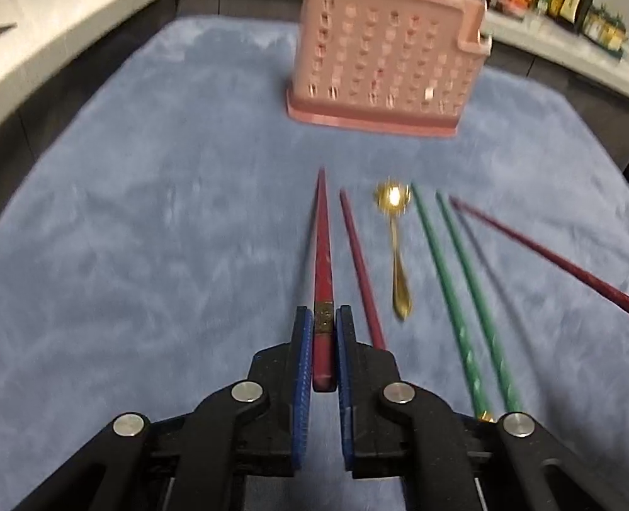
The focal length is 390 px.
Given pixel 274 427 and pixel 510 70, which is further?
pixel 510 70

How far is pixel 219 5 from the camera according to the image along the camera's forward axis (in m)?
0.661

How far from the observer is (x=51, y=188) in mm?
263

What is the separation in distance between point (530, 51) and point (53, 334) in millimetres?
953

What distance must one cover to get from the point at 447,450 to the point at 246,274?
0.203 m

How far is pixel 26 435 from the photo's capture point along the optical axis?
0.156m

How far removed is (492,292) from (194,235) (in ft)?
0.720

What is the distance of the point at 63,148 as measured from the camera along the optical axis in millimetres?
291

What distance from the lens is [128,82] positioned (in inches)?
14.40

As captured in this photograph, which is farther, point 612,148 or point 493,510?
point 612,148

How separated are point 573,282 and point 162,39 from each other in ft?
1.833

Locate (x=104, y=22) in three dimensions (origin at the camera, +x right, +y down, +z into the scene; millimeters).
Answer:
(-287, -303, 392)

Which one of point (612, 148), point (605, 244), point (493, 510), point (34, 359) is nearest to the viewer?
point (493, 510)

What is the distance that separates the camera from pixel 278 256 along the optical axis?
0.854 ft

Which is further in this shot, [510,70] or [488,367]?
[510,70]

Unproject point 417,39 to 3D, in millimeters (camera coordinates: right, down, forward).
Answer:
(91, -188, 294)

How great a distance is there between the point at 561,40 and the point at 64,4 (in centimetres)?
106.4

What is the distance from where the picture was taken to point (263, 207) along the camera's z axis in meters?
0.284

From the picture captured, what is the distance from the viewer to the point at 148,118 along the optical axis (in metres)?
0.331

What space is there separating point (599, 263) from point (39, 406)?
460 mm

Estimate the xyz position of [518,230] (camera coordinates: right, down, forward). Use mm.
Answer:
(183, -19, 313)

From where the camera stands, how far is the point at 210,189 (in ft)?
0.943

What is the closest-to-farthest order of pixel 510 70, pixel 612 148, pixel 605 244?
pixel 605 244
pixel 510 70
pixel 612 148
